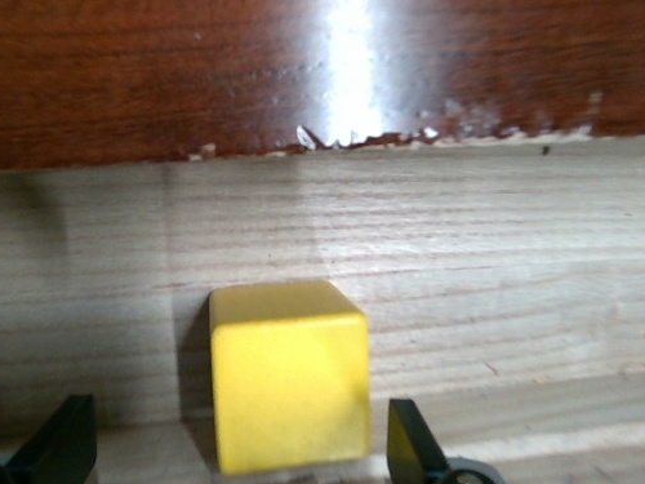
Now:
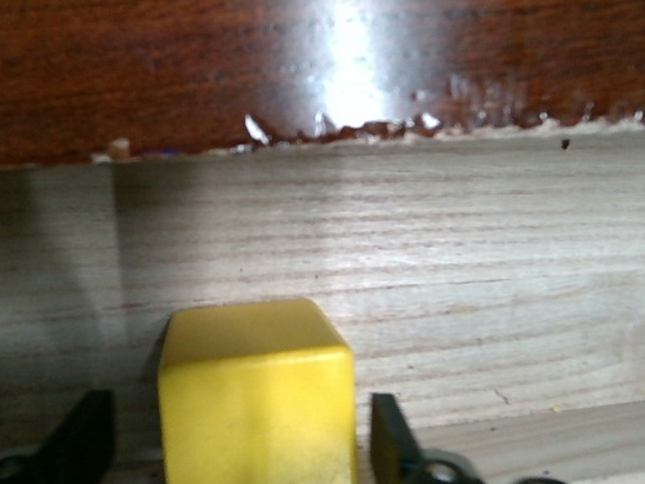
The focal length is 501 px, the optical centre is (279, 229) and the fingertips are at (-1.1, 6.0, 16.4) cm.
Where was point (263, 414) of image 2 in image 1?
[294, 367]
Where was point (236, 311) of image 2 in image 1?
[266, 290]
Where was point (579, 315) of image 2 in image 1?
[559, 298]
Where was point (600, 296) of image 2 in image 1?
[577, 282]
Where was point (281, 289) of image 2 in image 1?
[303, 272]
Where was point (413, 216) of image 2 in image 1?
[415, 211]
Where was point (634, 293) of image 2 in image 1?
[606, 280]
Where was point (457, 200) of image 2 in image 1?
[453, 198]
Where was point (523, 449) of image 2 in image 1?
[508, 411]
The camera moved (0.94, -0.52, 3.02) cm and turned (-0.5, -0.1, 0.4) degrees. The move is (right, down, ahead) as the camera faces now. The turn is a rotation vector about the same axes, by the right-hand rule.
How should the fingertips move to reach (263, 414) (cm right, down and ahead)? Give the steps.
Same point in image 1: (294, 367)
Lens distortion: small
Without the rotation = (294, 367) rotated by (0.5, 0.1, -0.4) degrees = (296, 362)
Disparity in y = 362 - 414 = -52 px
Pixels from centre = 362 - 229 = 133 px
Depth = (focal length · move down - pixels from centre · move ahead) / disparity = (501 · (-0.52) - 133 · 3.02) / (-52) = (-260.52 - 401.66) / (-52) = -662.18 / (-52) = 12.7 cm
Right of the camera = (x - centre x) · depth / focal length = (263 - 279) · 12.7 / 501 = -0.4 cm
Down from the camera = (y - centre y) · depth / focal length = (414 - 229) · 12.7 / 501 = 4.7 cm
Offset = (right, down, depth) - fingertips = (-0.4, 4.7, 12.7) - (-1.1, 6.0, 16.4) = (0.7, -1.3, -3.7) cm
Is that point where the fingertips would close? maybe
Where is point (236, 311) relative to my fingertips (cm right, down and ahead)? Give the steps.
Same point in image 1: (266, 290)
Lens distortion: small
Without the rotation = (266, 290) rotated by (0.5, 0.1, -0.4) degrees = (267, 286)
Disparity in x = 267 - 236 = 31 px
Pixels from centre = 267 - 279 = -12 px
Depth = (focal length · move right - pixels from centre · move ahead) / disparity = (501 · 0.94 - (-12) · 3.02) / 31 = (470.94 - (-36.24)) / 31 = 507.18 / 31 = 16.4 cm
Right of the camera = (x - centre x) · depth / focal length = (236 - 279) · 16.4 / 501 = -1.4 cm
Down from the camera = (y - centre y) · depth / focal length = (311 - 229) · 16.4 / 501 = 2.7 cm
Offset = (right, down, depth) - fingertips = (-1.4, 2.7, 16.4) - (-1.1, 6.0, 16.4) = (-0.3, -3.3, 0.0) cm
Is that point where the fingertips would close? no
